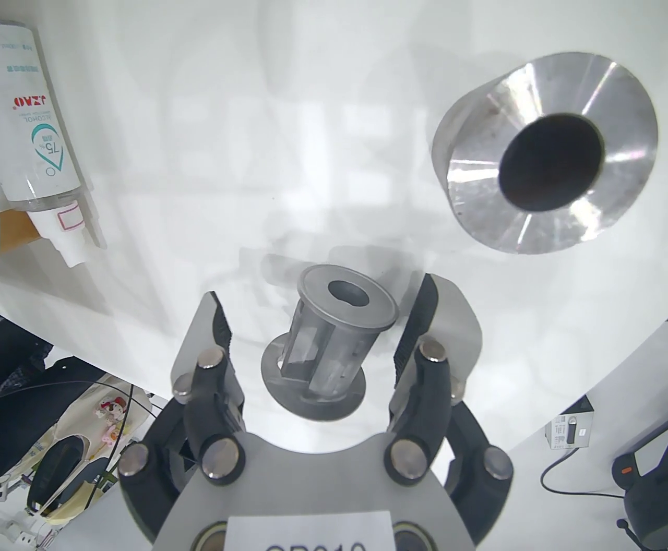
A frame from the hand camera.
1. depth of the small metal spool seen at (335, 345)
10.3 cm
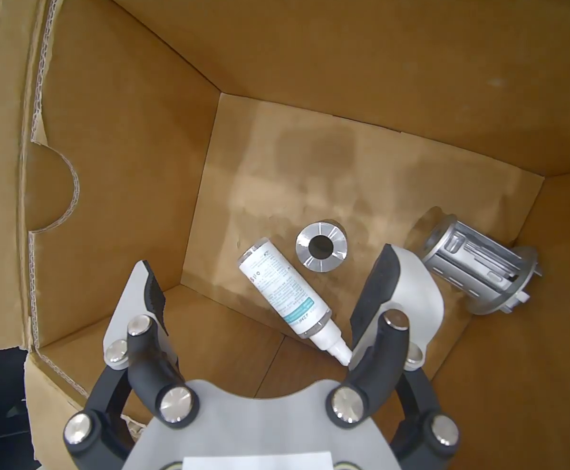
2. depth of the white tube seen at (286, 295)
20.2 cm
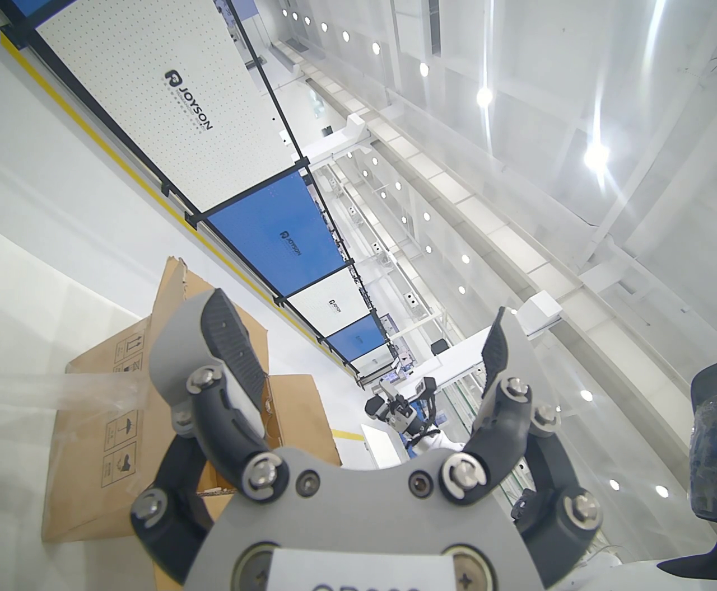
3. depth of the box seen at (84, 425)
29.1 cm
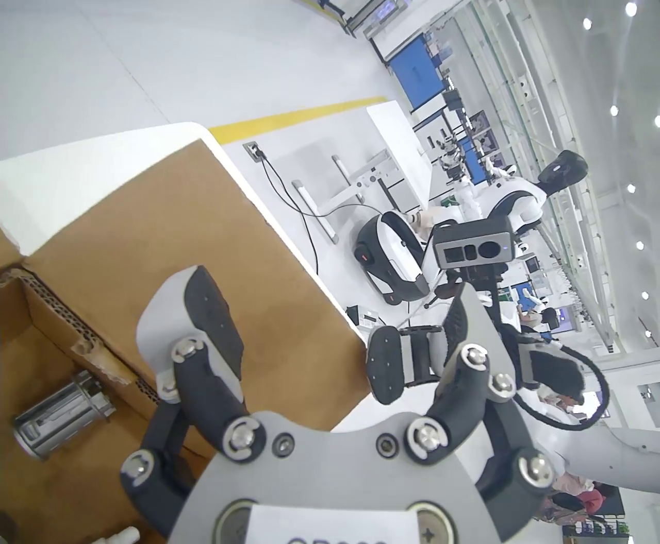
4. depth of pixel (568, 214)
509.7 cm
